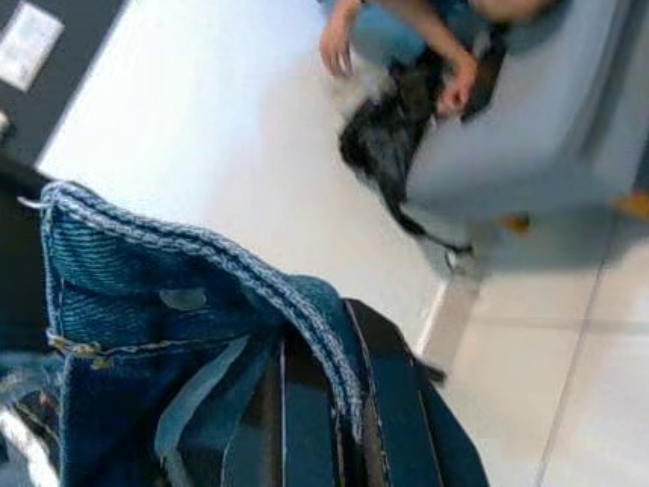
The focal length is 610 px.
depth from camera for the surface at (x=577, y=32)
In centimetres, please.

roughly 93.7 centimetres

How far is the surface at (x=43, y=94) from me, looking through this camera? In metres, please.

roughly 1.058 metres

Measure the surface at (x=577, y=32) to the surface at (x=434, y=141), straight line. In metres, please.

roughly 0.287 metres

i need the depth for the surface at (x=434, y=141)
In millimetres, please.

roughly 1114 millimetres

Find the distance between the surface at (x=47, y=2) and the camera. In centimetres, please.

roughly 106.3 centimetres

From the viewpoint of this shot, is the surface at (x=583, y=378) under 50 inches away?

yep

